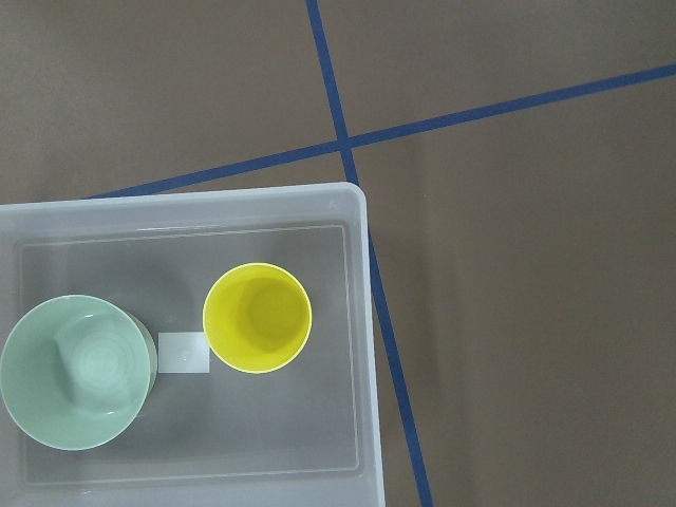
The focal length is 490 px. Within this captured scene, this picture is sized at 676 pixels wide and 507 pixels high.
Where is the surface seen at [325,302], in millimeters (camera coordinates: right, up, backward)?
(-11, -40, -423)

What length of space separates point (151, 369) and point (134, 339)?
0.047 meters

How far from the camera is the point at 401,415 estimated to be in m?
0.414

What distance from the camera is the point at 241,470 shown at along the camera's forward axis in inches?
16.32

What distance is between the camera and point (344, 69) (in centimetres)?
43.7

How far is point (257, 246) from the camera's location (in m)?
0.427

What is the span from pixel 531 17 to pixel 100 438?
507mm

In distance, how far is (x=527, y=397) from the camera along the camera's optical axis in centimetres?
41.2

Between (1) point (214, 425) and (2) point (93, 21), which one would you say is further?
(2) point (93, 21)

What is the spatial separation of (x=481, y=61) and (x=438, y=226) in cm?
15.2

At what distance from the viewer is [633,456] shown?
0.407 metres

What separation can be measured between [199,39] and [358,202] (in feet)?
0.783

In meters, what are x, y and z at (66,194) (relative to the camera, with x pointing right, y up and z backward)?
(-0.242, 0.055, -0.436)

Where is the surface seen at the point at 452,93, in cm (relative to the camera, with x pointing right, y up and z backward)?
(10.0, 14.4, -43.3)

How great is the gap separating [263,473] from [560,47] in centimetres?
45.0

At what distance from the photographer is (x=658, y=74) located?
0.429 metres

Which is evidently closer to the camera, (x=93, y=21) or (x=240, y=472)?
(x=240, y=472)

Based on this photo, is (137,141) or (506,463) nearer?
(506,463)

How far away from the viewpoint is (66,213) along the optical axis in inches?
13.77

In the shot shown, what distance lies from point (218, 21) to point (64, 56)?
5.63 inches

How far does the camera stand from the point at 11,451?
1.351 feet
